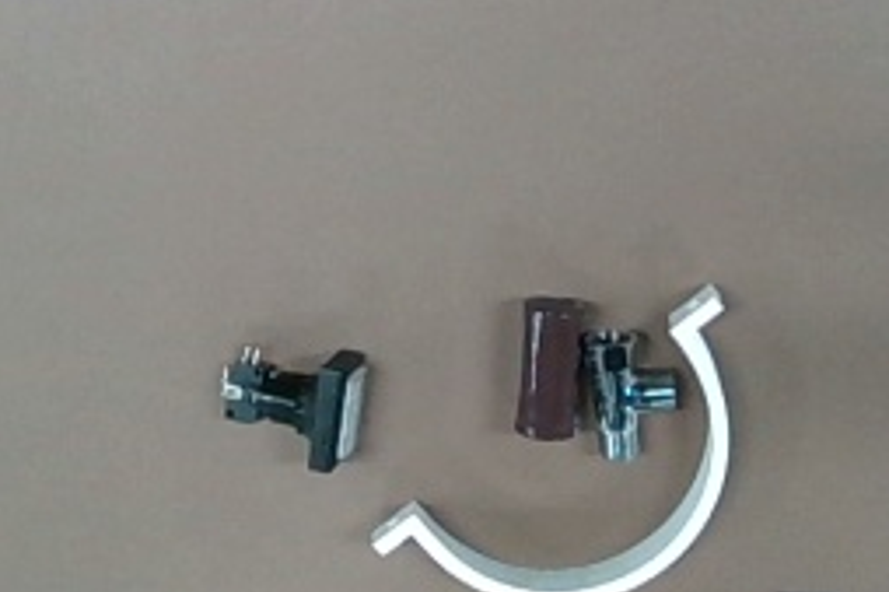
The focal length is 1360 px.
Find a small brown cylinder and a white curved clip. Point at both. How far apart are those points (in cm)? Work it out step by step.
Small brown cylinder: at (551, 317), depth ≈ 61.4 cm
White curved clip: at (628, 572), depth ≈ 63.3 cm
Gap in the image plane ≈ 12.8 cm
Depth gap = 63.3 − 61.4 = 1.9 cm
Total distance = √(gap in the image plane² + depth gap²) = √(12.8² + 1.9²) = 12.9 cm
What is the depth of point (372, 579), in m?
0.66
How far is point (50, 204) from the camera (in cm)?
64.3
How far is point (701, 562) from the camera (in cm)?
64.9
